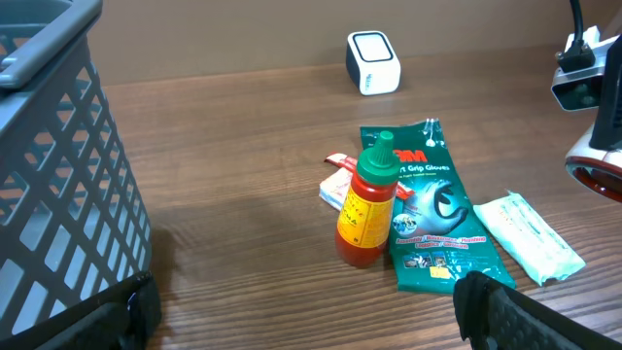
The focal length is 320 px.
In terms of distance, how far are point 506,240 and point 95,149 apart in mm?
448

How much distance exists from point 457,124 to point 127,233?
560 mm

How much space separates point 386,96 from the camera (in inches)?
25.90

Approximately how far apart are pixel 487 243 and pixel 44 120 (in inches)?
17.58

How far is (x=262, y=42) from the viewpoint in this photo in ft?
2.25

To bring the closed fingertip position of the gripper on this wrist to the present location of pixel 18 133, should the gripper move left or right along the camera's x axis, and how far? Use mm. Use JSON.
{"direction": "left", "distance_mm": 148}

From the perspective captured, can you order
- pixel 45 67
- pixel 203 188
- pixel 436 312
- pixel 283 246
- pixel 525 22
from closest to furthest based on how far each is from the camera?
1. pixel 45 67
2. pixel 436 312
3. pixel 283 246
4. pixel 203 188
5. pixel 525 22

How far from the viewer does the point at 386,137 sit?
0.928 feet

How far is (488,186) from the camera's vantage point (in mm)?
484

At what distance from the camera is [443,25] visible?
75.9cm

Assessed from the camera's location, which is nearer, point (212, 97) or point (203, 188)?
point (203, 188)

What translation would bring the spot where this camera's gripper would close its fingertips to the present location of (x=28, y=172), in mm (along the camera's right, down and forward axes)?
(-150, -36, 70)

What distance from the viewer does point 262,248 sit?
39.9 centimetres

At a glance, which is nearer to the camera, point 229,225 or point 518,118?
point 229,225

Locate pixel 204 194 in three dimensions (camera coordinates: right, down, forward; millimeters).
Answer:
(-158, 27, 460)

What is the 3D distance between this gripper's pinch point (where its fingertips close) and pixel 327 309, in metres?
0.28

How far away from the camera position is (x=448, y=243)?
390 millimetres

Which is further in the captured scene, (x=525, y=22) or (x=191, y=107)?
(x=525, y=22)

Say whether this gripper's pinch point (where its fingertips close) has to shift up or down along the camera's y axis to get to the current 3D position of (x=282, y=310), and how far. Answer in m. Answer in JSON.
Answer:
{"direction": "down", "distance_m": 0.114}

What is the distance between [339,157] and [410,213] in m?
0.15

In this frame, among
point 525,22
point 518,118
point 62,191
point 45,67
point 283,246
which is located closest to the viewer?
point 45,67

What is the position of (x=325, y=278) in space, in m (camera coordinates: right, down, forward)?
(0.015, 0.121, 0.373)

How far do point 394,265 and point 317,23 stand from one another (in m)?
0.55

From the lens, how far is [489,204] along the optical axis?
1.371 ft

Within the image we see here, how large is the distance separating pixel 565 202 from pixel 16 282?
23.92 inches

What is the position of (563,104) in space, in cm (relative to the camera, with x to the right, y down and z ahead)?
(24.7, -7.1, 30.8)

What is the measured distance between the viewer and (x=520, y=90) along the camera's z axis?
2.262 ft
